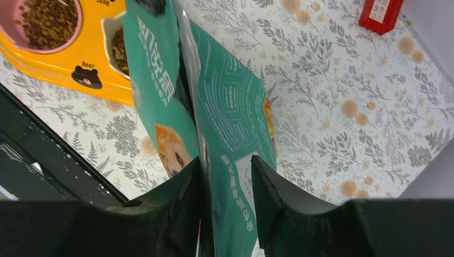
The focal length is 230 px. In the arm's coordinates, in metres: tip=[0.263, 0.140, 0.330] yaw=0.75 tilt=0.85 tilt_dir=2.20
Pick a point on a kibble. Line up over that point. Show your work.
Kibble: pixel (51, 16)
Where the gripper would land: (207, 134)
Gap right in the picture ≈ -0.267 m
Gap up in the picture ≈ 0.208 m
Picture right, in the arm's axes = (cos(yaw), sin(yaw)) = (cos(0.75), sin(0.75)) = (0.732, 0.682)
Picture up, in the arm's axes = (-sin(yaw), cos(yaw)) = (-0.682, 0.732)
Move = gap right × picture right + gap up × picture up = -0.267 × (0.732, 0.682) + 0.208 × (-0.682, 0.732) = (-0.337, -0.030) m
New position = tip + move = (0.263, 0.140) + (-0.337, -0.030) = (-0.074, 0.110) m
Length of the move = √((-0.337)² + (-0.030)²) = 0.338 m
Already lined up (within 0.02 m)? 0.338 ≥ 0.02, so no
